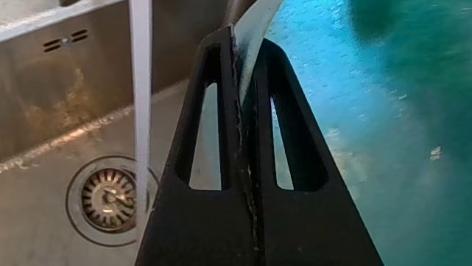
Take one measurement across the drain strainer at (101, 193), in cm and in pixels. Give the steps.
Actual size ≈ 10.8 cm
Endpoints: (101, 158), (101, 245)
Size in the image = 245 − 158 = 87 px
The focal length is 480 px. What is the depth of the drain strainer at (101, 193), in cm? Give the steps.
Distance = focal length × actual size ÷ size in the image = 480 × 10.8 ÷ 87 = 59.6 cm
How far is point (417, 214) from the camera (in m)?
0.153
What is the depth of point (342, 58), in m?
0.163
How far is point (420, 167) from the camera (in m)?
0.159
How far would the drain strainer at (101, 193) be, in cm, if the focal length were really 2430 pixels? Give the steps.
Distance = focal length × actual size ÷ size in the image = 2430 × 10.8 ÷ 87 = 301.7 cm
